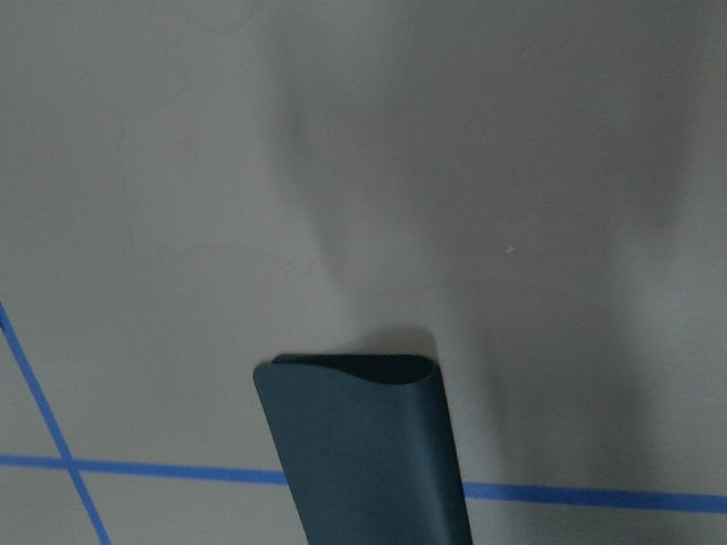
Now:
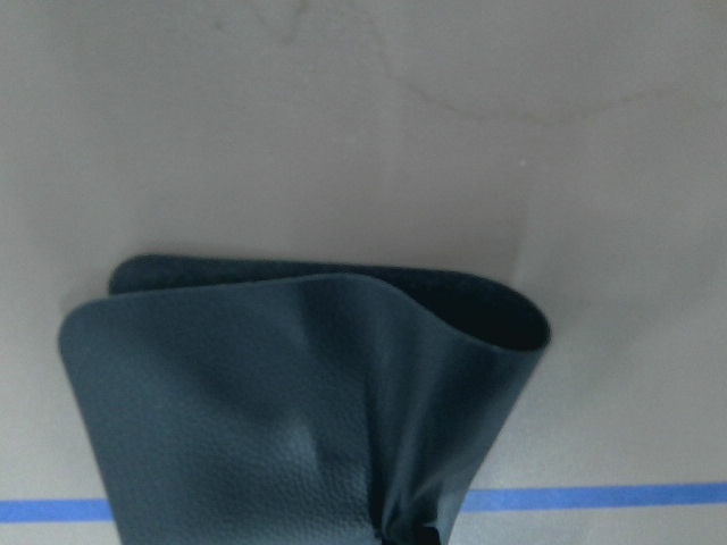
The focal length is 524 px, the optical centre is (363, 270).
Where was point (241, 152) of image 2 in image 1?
[307, 259]
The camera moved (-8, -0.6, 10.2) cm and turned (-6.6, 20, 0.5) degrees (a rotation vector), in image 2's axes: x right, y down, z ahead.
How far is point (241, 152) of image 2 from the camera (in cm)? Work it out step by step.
In image 1: (307, 259)
Lens distortion: small
Without the rotation = (307, 259) rotated by (6.6, -20, -0.5) degrees = (104, 194)
Parallax in x = 104 − 241 = -137 px
Pixels from centre = 104 − 363 = -259 px
Depth = (focal length × move right − pixels from centre × move ahead) / parallax = (524 × (-8) − (-259) × 10.2) / (-137) = (-4192 − (-2641.8)) / (-137) = -1550.2 / (-137) = 11.3 cm
